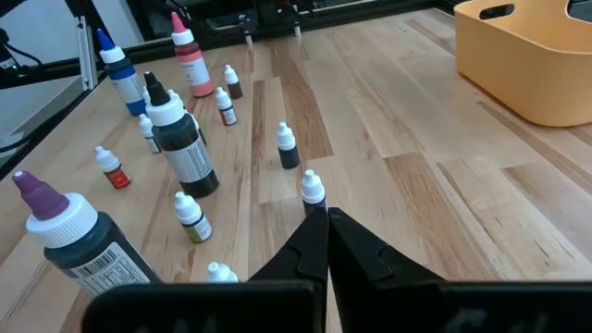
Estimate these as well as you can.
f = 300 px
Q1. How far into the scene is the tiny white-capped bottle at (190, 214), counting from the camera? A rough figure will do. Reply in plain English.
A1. Depth: 9 in.

